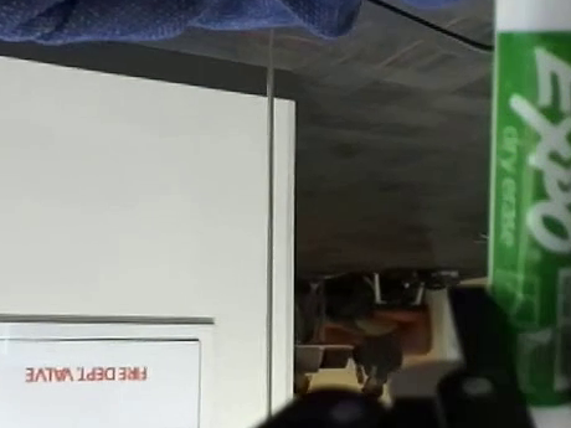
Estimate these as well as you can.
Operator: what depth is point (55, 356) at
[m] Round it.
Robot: 2.8
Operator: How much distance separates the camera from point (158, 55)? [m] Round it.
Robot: 3.1
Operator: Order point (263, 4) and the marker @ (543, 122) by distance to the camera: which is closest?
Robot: marker @ (543, 122)
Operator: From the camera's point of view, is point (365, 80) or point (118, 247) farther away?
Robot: point (365, 80)
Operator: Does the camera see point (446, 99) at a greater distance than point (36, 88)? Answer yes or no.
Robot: Yes
